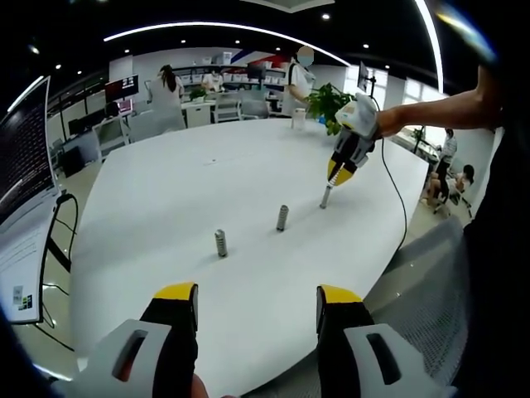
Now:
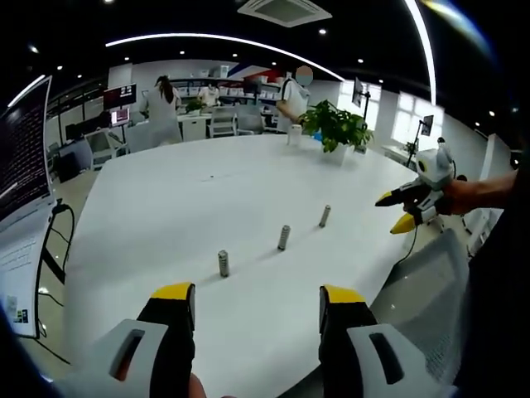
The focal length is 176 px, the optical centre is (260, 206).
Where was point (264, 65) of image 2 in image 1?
[268, 50]
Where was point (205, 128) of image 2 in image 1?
[210, 115]
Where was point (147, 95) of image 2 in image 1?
[150, 85]
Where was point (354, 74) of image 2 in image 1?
[360, 59]
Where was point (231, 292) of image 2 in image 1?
[228, 272]
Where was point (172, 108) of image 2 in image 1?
[175, 96]
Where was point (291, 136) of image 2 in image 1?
[295, 120]
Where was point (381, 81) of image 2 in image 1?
[387, 67]
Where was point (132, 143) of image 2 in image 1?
[137, 132]
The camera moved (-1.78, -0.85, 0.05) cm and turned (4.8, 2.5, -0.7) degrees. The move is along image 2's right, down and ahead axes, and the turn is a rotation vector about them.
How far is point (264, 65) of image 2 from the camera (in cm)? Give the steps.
In image 1: (268, 50)
Lens distortion: too large to triangulate
Depth by eye ≈ 478.1 cm
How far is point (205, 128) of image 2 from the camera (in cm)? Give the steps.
In image 1: (210, 115)
Lens distortion: too large to triangulate
Depth by eye ≈ 270.2 cm
